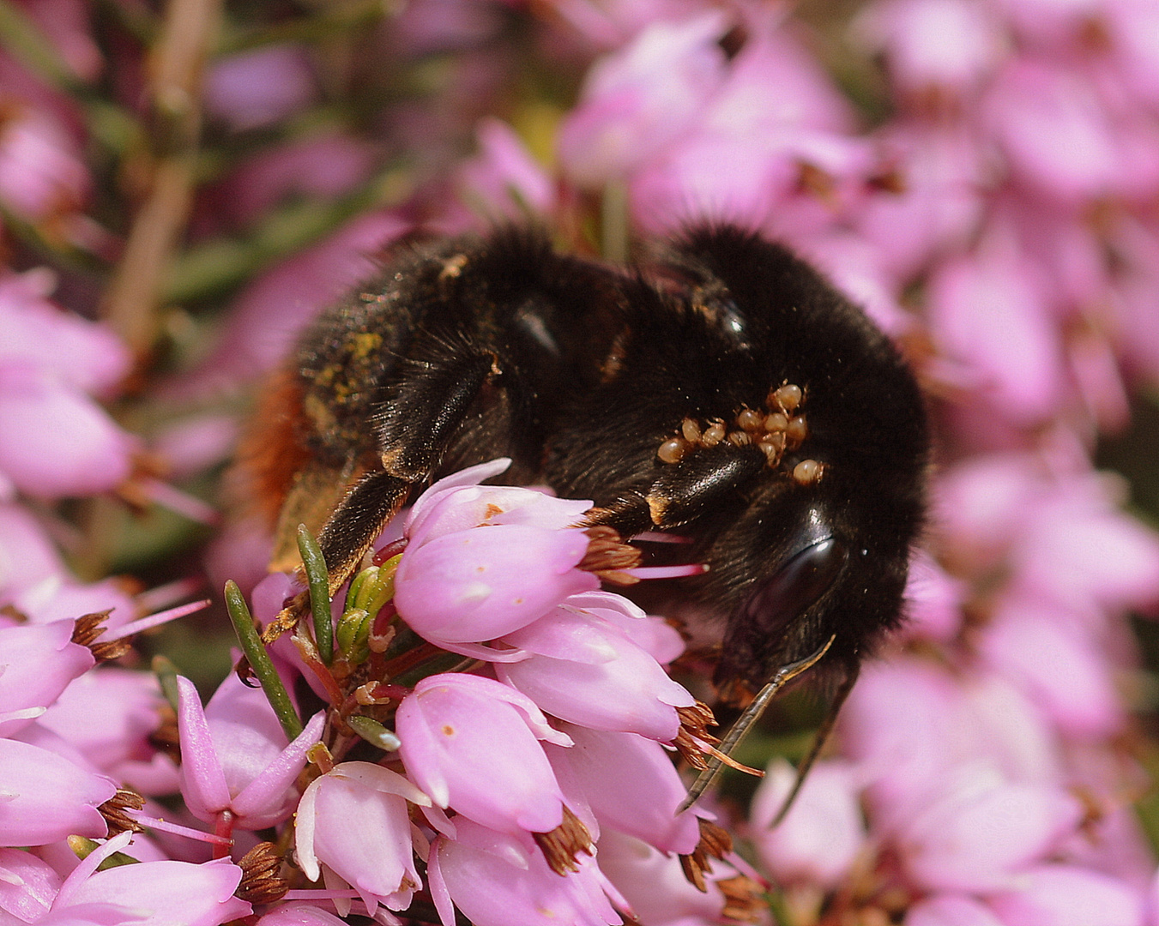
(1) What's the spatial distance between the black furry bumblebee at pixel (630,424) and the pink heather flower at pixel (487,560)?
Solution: 1.0cm
